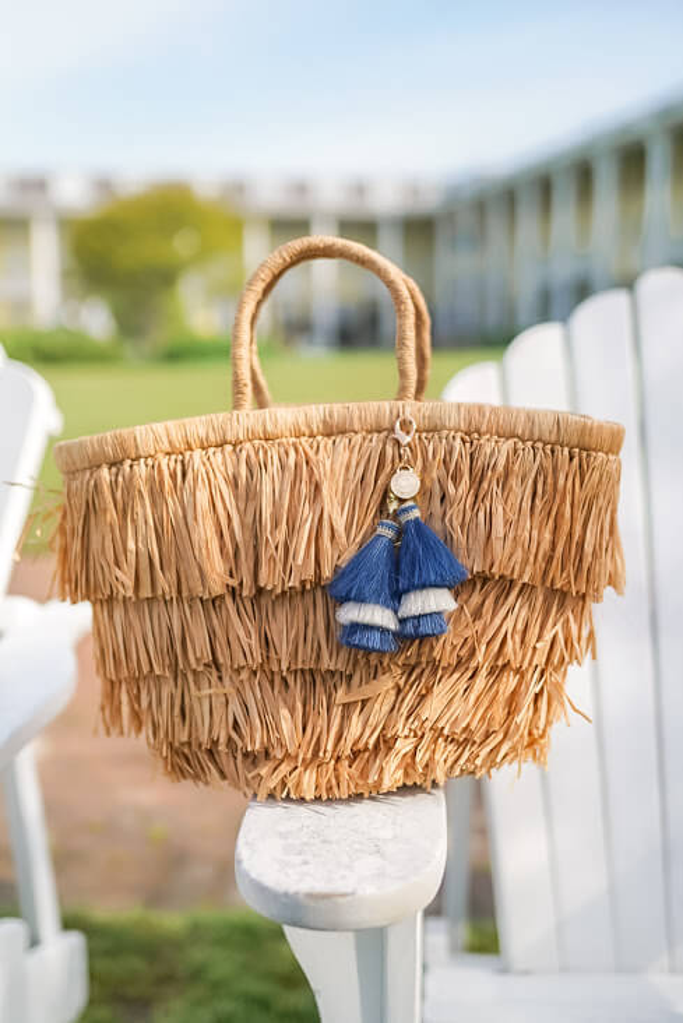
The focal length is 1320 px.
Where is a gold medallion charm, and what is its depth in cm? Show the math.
Pixel: (405, 468)
Edge pixels: (394, 512), (407, 417)
Apparent size = sqrt((407 - 394)^2 + (512 - 417)^2) = 96 px
Physical size: about 7.0 cm
Distance from the camera = focal length * physical size / apparent size = 1320 * 7.0 / 96 = 96.2 cm
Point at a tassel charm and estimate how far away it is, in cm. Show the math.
Pixel: (402, 584)
Edge pixels: (383, 651), (414, 419)
Apparent size = sqrt((414 - 383)^2 + (651 - 419)^2) = 234 px
Physical size: about 16.9 cm
Distance from the camera = focal length * physical size / apparent size = 1320 * 16.9 / 234 = 95.3 cm
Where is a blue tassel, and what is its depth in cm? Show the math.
Pixel: (423, 573)
Edge pixels: (414, 502), (429, 635)
Apparent size = sqrt((429 - 414)^2 + (635 - 502)^2) = 134 px
Physical size: about 9.6 cm
Distance from the camera = focal length * physical size / apparent size = 1320 * 9.6 / 134 = 94.6 cm
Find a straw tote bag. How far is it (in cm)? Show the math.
Pixel: (303, 523)
Edge pixels: (64, 594), (618, 548)
Apparent size = sqrt((618 - 64)^2 + (594 - 548)^2) = 556 px
Physical size: about 41.9 cm
Distance from the camera = focal length * physical size / apparent size = 1320 * 41.9 / 556 = 99.5 cm
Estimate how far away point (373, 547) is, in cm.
96.2
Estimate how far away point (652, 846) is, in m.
1.423
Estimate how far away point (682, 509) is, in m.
1.439
